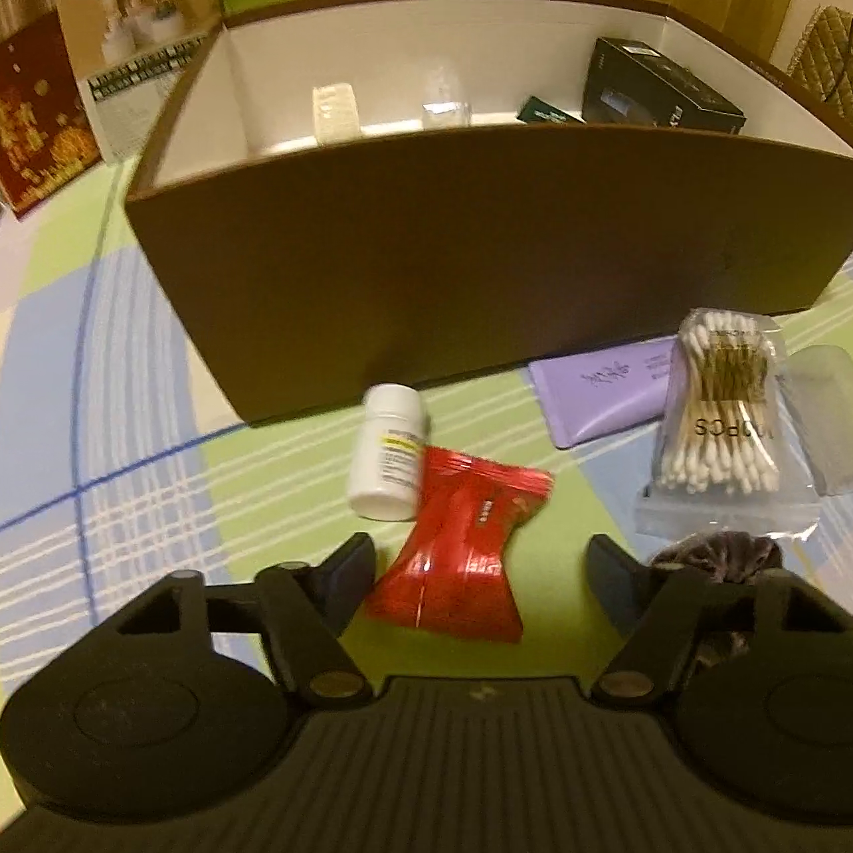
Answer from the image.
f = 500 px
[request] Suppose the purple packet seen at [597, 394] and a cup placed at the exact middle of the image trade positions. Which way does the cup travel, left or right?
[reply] right
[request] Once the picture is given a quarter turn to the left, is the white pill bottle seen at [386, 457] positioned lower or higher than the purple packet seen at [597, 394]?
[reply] lower
